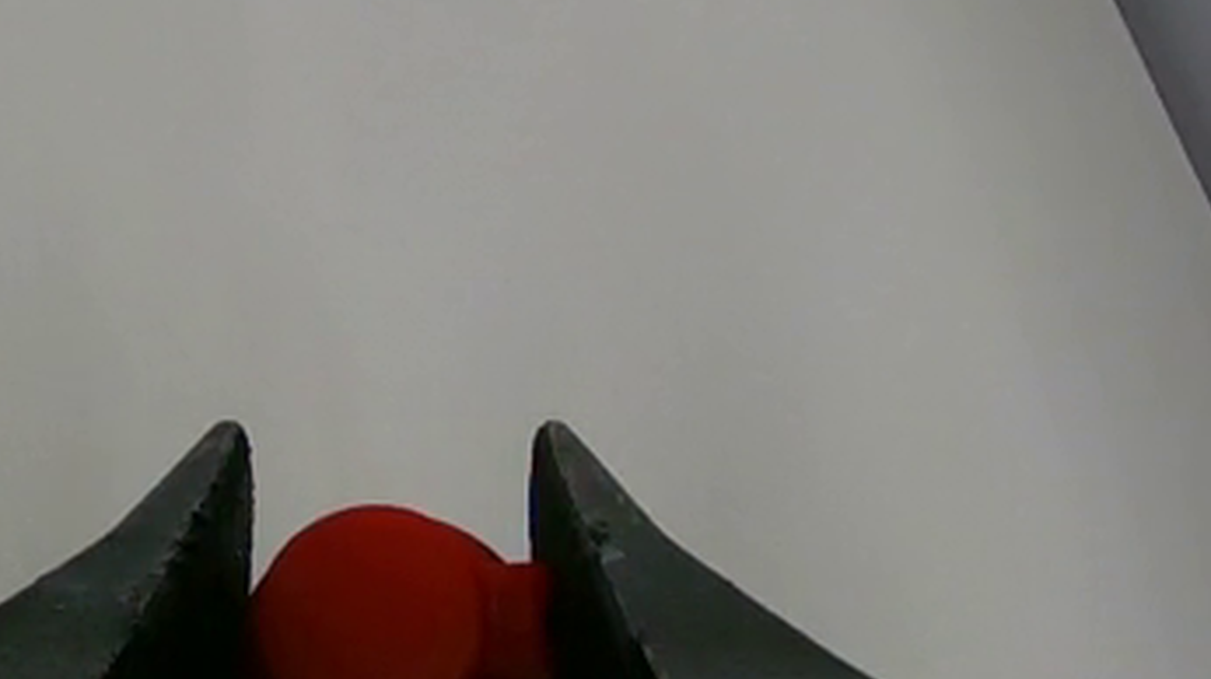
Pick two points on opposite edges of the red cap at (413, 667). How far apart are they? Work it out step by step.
Real span ≈ 2.6 cm
Edges: (246, 654), (546, 678)
Span in the image = √((546 - 246)² + (678 - 654)²) = 301 px
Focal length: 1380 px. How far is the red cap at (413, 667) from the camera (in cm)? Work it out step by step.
Distance from the camera = focal length × real span / span in the image = 1380 × 2.6 / 301 = 11.9 cm
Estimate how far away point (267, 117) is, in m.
0.490
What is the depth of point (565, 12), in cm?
51.9
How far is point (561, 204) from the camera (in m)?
0.476
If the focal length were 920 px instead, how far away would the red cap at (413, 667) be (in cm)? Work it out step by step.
Distance from the camera = focal length × real span / span in the image = 920 × 2.6 / 301 = 7.9 cm
